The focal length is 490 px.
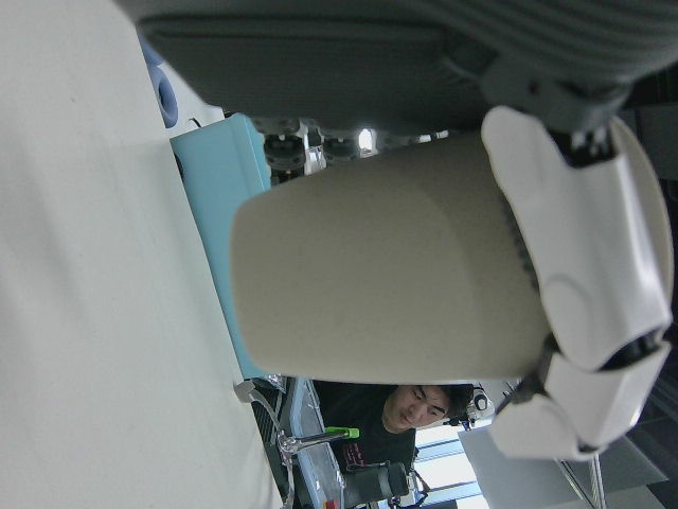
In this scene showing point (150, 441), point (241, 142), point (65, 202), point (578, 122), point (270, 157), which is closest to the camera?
point (578, 122)

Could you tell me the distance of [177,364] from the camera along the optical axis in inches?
16.97

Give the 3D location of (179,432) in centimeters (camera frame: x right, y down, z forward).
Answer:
(-13.3, 14.8, 40.3)

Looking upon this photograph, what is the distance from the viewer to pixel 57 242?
0.999ft

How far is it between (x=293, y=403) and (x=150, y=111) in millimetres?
504

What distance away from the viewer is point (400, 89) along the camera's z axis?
8.5 centimetres

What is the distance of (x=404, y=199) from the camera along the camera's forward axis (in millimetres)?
110

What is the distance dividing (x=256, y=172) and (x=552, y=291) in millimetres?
498

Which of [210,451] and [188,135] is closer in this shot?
[210,451]

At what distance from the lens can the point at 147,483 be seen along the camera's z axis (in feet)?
1.115

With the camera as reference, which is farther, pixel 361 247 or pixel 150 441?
pixel 150 441

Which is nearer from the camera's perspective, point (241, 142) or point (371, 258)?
point (371, 258)

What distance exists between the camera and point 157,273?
1.420 feet

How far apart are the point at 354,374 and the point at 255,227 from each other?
1.78 inches

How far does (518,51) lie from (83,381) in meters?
0.314

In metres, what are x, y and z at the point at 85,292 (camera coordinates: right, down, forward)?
(-0.168, 0.026, 0.321)

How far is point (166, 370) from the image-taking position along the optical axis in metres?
0.407

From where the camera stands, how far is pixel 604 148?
7.2cm

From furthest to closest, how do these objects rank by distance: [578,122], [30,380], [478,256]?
[30,380], [478,256], [578,122]

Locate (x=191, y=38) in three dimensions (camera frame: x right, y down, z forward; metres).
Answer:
(-0.023, -0.033, 0.075)

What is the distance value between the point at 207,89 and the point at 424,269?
2.19 inches

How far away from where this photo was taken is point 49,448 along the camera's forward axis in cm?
25.6

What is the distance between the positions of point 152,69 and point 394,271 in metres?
0.638
